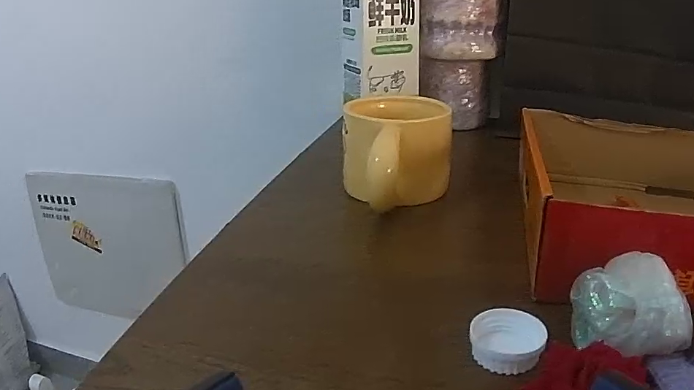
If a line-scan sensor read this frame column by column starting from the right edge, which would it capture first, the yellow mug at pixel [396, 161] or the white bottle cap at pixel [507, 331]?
the white bottle cap

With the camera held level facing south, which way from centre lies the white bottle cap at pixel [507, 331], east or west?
west

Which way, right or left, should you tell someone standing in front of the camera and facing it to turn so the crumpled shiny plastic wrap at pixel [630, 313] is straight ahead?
left

